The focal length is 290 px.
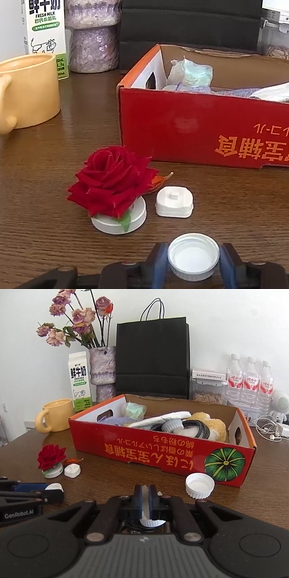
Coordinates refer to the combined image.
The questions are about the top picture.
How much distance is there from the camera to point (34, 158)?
288 millimetres

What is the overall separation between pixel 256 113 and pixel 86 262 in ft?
0.574

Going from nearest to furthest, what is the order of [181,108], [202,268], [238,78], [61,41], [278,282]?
[278,282], [202,268], [181,108], [238,78], [61,41]

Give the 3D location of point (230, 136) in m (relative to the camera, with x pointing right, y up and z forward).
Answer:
(0.074, 0.007, 0.247)

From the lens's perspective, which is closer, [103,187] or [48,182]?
[103,187]

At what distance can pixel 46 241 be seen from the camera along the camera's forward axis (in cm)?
19.0

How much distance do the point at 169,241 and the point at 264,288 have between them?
0.381 feet

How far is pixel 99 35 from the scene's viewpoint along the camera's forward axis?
542 millimetres

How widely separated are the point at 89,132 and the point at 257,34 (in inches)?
14.24

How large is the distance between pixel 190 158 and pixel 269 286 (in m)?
0.193

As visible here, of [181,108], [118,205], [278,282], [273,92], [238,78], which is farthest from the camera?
[238,78]

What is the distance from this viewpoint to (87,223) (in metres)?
0.205

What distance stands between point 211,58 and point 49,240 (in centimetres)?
35.7

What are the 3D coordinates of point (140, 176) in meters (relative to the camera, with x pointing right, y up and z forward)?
(-0.003, -0.022, 0.199)

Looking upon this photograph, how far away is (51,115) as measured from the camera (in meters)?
0.374

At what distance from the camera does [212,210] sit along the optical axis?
21.2 centimetres

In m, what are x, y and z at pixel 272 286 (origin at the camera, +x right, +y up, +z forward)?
(0.038, -0.043, 0.074)

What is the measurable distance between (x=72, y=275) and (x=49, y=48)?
19.40 inches

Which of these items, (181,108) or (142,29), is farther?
(142,29)

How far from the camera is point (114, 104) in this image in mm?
413

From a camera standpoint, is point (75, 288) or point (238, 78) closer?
point (75, 288)

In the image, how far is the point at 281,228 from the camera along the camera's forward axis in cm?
19.2

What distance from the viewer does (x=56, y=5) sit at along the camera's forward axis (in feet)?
1.551
